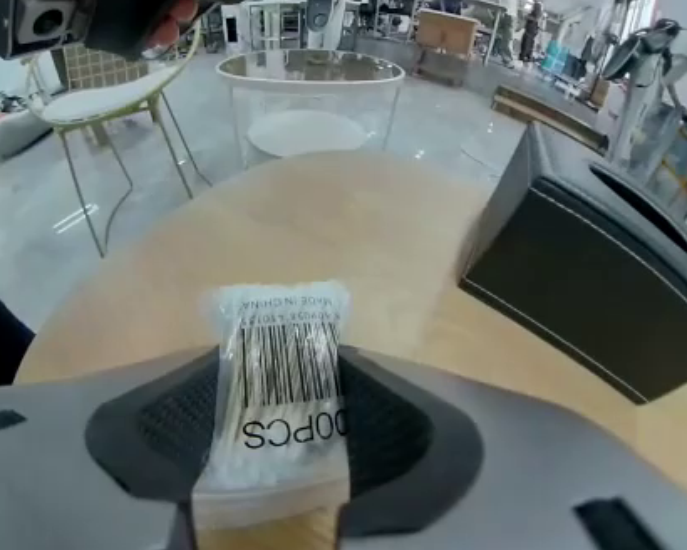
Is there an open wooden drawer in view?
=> Nope
Could you work out the distance between the desk at (302,212) and the surface at (391,188) in metres? It may not be in the frame, in which case answer N/A.
=> 0.098 m
Of the two, the surface at (190,295) and the surface at (292,141), which one is farther back?
=> The surface at (292,141)
